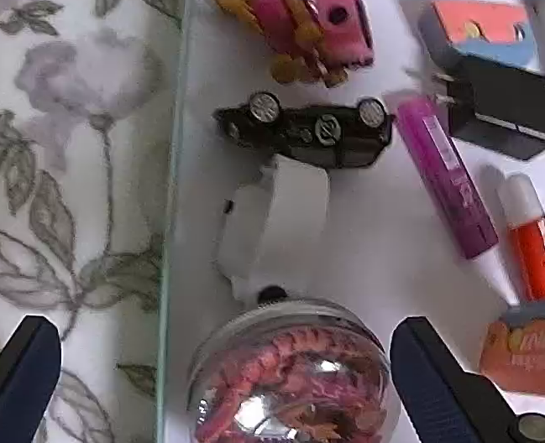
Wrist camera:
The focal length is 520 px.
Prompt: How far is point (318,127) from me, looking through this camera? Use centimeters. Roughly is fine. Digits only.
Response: 19

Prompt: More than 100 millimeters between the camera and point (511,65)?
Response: yes

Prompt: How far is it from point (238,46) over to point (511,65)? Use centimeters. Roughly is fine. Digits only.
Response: 14

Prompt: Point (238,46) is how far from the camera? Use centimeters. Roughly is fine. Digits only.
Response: 23

